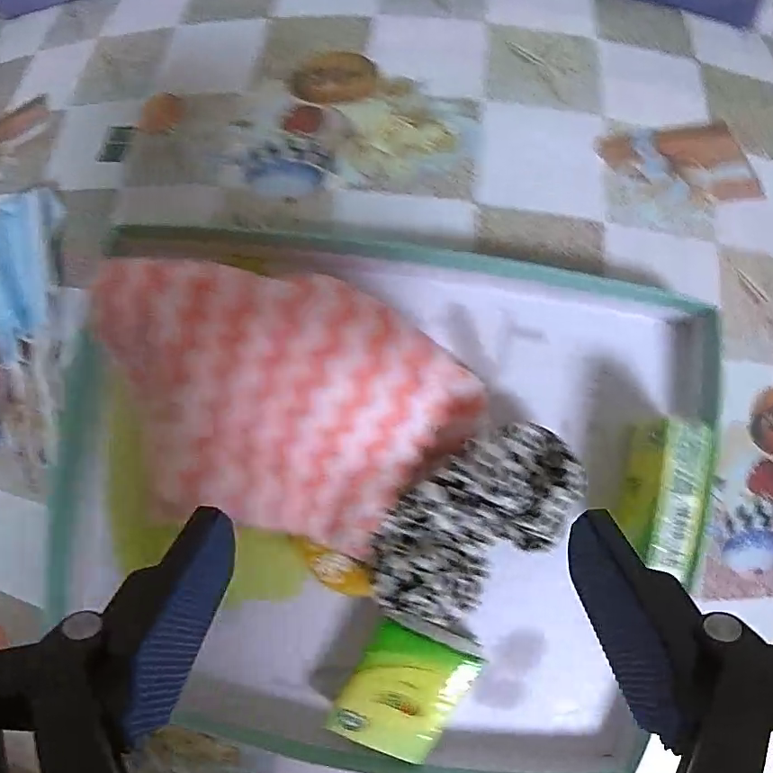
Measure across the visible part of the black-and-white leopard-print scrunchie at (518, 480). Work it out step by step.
Real span ≈ 9.5 cm
Edge pixels: (382, 606), (563, 443)
Span in pixels = √((563 − 382)² + (606 − 443)²) = 244 px
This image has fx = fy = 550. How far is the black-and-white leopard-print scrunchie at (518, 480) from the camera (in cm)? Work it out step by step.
Distance = focal length × real span ÷ span in pixels = 550 × 9.5 ÷ 244 = 21.4 cm
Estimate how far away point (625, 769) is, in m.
0.197
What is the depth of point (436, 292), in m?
0.258
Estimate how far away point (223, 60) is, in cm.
29.1
